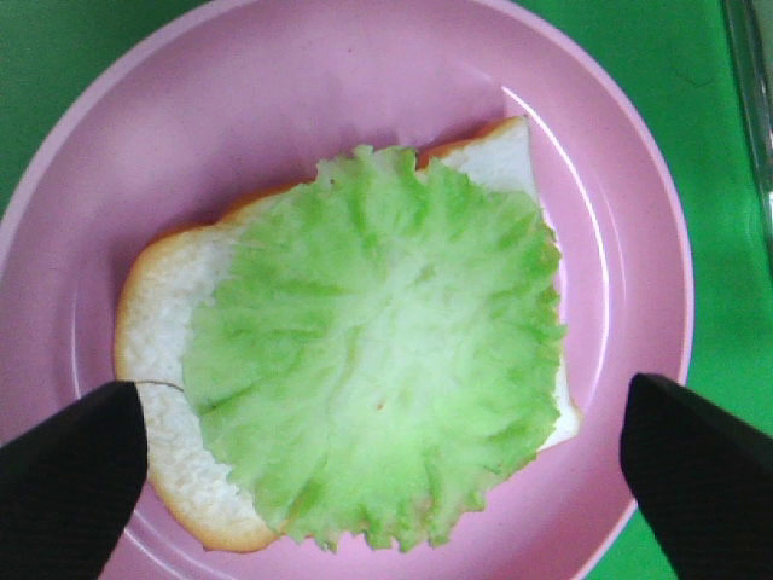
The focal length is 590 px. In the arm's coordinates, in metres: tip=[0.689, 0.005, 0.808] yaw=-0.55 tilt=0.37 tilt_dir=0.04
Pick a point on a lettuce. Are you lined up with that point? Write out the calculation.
Lettuce: at (375, 375)
Where the gripper would land: (325, 347)
Gap right in the image ≈ 0.015 m
Gap up in the image ≈ -0.009 m
Image right, in the arm's axes = (cos(yaw), sin(yaw)) = (cos(-0.55), sin(-0.55)) = (0.853, -0.523)
Image up, in the arm's axes = (-sin(yaw), cos(yaw)) = (0.523, 0.853)
Move = gap right × image right + gap up × image up = 0.015 × (0.853, -0.523) + (-0.009) × (0.523, 0.853) = (0.008, -0.016) m
New position = tip + move = (0.689, 0.005) + (0.008, -0.016) = (0.697, -0.011) m
Distance to move = √(0.008² + (-0.016)²) = 0.018 m
Lined up (within 0.02 m)? 0.018 < 0.02, so yes
